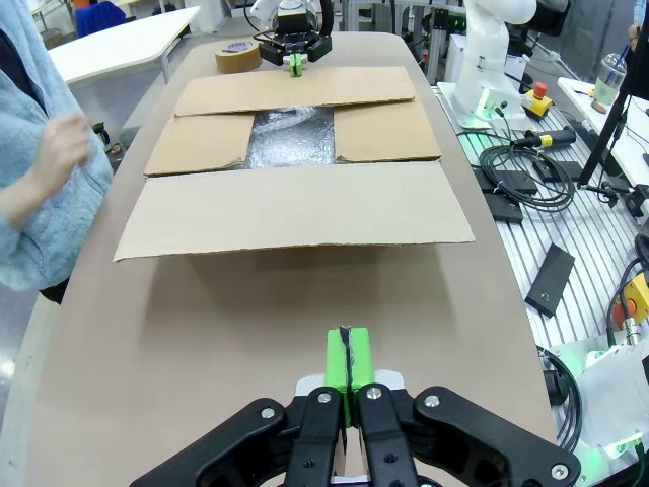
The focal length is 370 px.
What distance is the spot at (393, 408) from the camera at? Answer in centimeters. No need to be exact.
10 centimeters
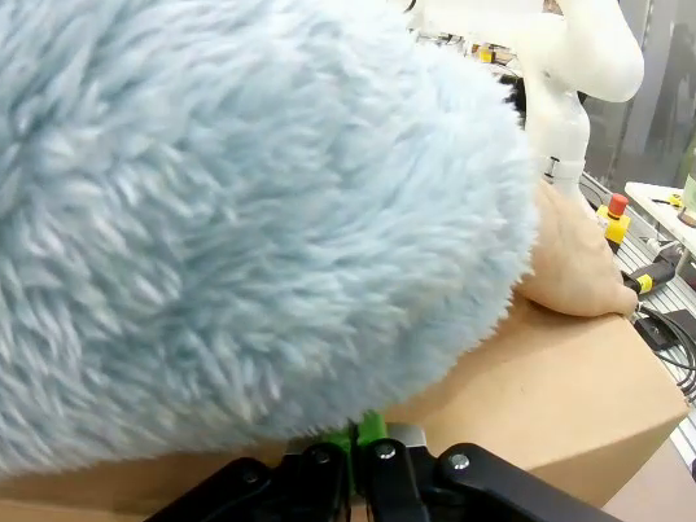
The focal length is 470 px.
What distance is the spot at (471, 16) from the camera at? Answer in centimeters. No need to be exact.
198 centimeters
